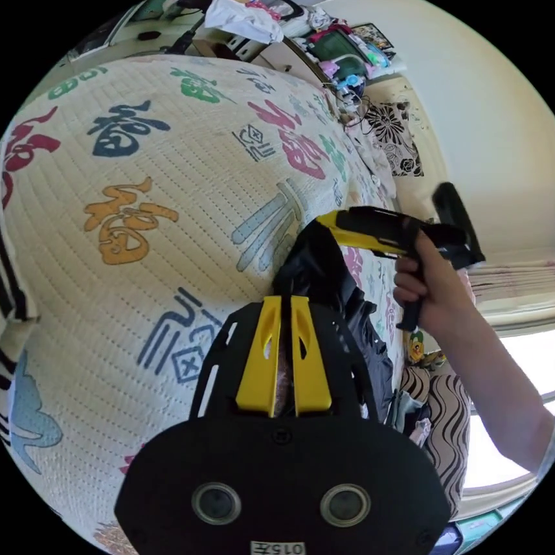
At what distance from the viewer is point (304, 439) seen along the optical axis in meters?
0.04

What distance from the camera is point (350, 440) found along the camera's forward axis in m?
0.04

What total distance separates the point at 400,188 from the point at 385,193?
51.5 cm

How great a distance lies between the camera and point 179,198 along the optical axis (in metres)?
0.13

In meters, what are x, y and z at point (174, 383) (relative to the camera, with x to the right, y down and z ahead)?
(-0.075, 0.073, 0.103)

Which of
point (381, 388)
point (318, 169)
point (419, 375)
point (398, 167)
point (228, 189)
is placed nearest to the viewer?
point (228, 189)

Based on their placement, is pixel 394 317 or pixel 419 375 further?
pixel 419 375

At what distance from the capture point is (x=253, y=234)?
17.7 cm

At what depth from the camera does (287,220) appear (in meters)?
0.22

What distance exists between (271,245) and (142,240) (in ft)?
0.41

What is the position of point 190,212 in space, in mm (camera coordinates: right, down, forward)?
(-70, -53, 133)

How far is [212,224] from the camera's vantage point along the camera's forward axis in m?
0.15

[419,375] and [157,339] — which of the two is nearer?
[157,339]

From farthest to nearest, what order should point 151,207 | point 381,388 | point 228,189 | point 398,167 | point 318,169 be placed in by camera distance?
point 398,167 > point 381,388 > point 318,169 > point 228,189 > point 151,207

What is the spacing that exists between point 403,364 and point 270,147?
48.04 inches

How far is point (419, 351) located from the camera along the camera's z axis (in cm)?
75.1

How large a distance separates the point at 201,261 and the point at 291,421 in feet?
0.41

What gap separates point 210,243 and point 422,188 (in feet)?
5.51

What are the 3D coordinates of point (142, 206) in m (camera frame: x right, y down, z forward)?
(-0.098, -0.052, 0.106)

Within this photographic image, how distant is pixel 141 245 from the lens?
104 millimetres

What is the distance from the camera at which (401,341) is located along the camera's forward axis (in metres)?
0.77

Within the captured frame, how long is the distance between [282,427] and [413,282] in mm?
192

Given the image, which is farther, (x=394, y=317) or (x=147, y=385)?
(x=394, y=317)
